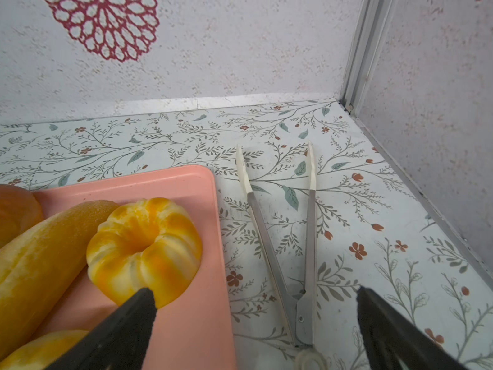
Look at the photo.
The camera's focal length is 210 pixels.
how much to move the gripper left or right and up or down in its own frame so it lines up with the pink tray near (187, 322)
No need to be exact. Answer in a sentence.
It's 6 centimetres to the left and 9 centimetres down in the gripper's frame.

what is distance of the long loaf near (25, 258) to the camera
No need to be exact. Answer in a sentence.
I'd say 16 centimetres.

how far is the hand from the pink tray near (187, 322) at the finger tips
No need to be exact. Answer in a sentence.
Distance is 11 centimetres.

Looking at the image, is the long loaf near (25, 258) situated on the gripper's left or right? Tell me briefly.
Left!

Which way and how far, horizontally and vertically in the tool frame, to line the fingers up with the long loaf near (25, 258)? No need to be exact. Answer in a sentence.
To line the gripper up with the long loaf near (25, 258) in its own frame, it should move 18 centimetres to the left and 3 centimetres down.

